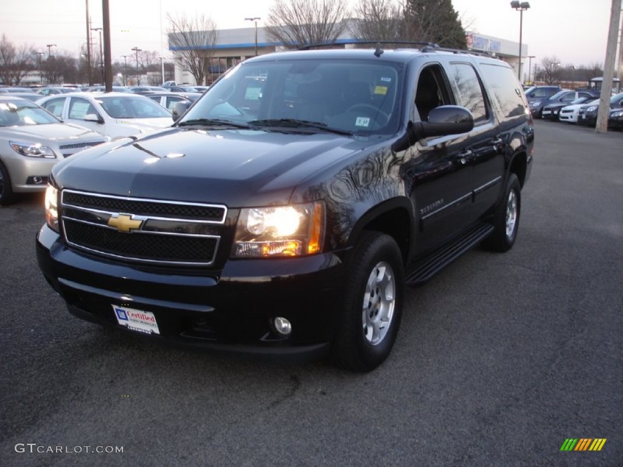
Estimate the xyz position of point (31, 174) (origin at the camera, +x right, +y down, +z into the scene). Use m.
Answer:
(-3.97, -0.83, 8.54)

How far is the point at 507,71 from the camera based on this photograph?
6.60 meters

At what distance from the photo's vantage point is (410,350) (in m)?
3.95

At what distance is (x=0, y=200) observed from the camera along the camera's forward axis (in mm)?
8719

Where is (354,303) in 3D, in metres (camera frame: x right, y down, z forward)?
(0.23, 0.37, 3.21)

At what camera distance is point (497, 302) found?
16.0 ft

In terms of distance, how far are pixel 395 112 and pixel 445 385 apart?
5.87 feet

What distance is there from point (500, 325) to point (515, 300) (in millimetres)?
625

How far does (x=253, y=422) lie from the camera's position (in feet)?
10.1

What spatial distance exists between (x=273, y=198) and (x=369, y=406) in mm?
1241

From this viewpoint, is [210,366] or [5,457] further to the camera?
[210,366]

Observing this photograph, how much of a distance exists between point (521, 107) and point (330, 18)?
25366mm

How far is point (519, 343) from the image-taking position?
4.06m

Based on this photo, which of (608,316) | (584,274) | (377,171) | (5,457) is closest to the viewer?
(5,457)

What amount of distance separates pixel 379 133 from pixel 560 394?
190 centimetres

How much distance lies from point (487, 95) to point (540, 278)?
1.76 m

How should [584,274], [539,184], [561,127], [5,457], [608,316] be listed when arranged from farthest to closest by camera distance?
1. [561,127]
2. [539,184]
3. [584,274]
4. [608,316]
5. [5,457]

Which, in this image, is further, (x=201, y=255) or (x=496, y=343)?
(x=496, y=343)

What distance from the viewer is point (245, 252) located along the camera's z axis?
9.78 feet

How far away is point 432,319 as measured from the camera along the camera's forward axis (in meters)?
4.49

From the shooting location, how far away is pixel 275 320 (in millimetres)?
3080

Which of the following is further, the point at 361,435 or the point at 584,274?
the point at 584,274

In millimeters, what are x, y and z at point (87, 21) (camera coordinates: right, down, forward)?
(-14924, -14153, 40250)
